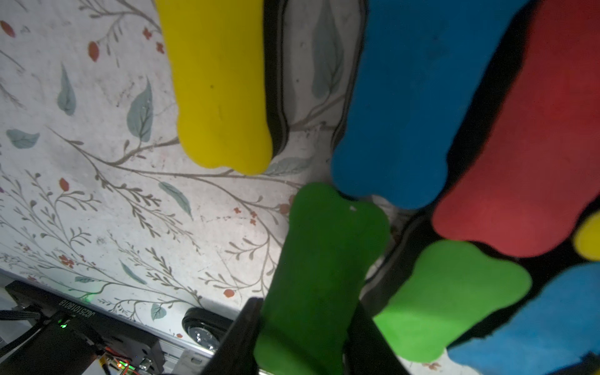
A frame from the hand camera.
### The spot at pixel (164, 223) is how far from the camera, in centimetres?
13.5cm.

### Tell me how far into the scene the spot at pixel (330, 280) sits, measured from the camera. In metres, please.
0.075m.

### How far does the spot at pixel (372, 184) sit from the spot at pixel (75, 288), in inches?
12.1in.

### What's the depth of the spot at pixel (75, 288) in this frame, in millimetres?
214mm.

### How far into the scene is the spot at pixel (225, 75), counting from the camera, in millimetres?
65mm.

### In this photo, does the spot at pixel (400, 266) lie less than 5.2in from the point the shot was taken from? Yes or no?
Yes.

